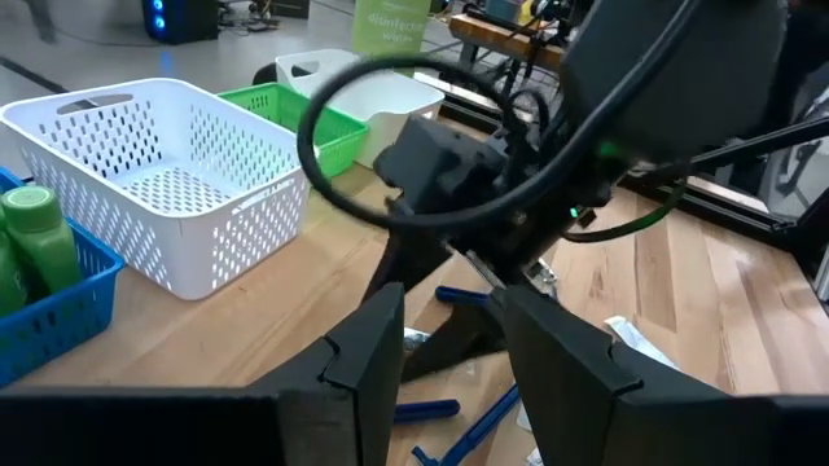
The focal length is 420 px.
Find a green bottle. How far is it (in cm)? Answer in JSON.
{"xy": [39, 228], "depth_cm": 21.7}
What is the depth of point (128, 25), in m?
3.155
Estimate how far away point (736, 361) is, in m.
0.388
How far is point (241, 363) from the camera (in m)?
0.277
